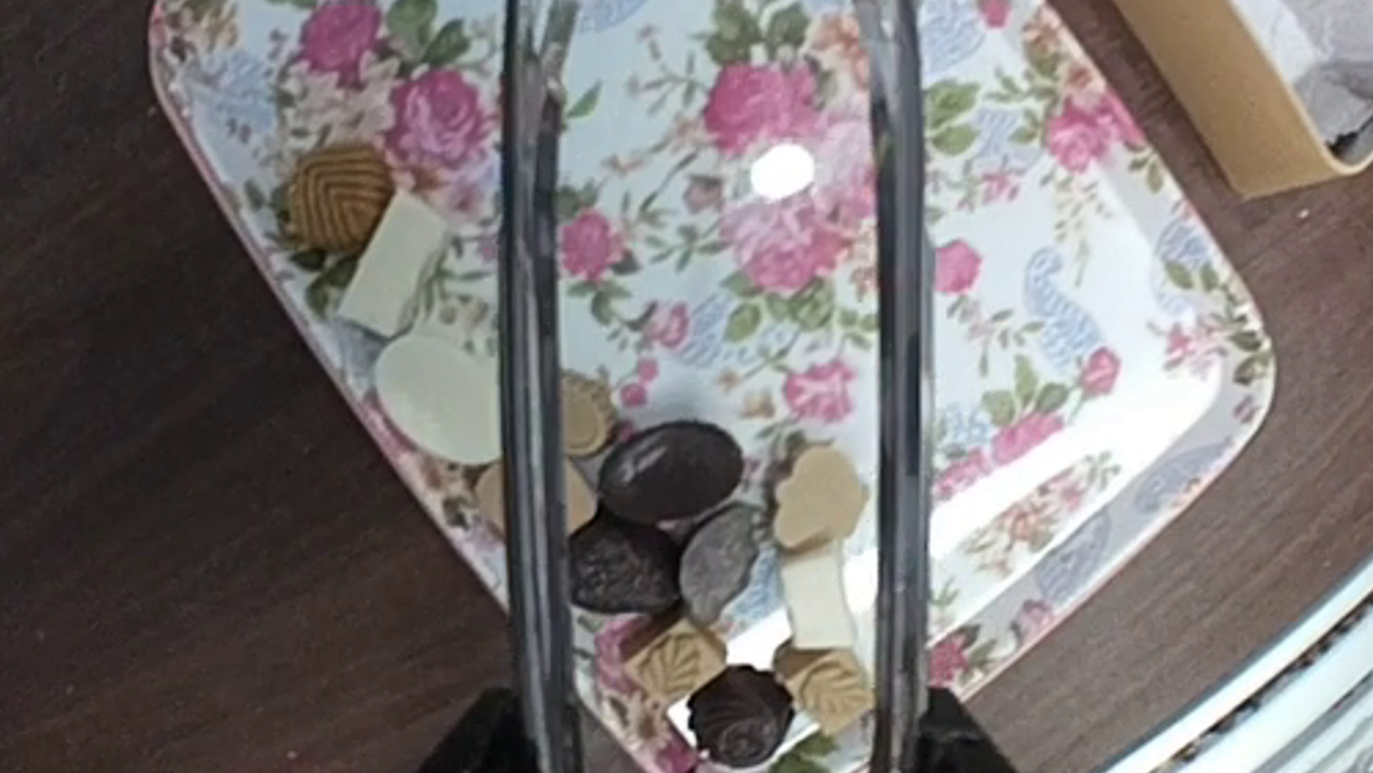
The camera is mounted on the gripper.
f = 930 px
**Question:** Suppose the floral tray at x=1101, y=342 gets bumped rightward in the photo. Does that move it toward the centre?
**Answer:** no

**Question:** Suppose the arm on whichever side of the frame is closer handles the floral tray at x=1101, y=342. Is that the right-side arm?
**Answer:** yes

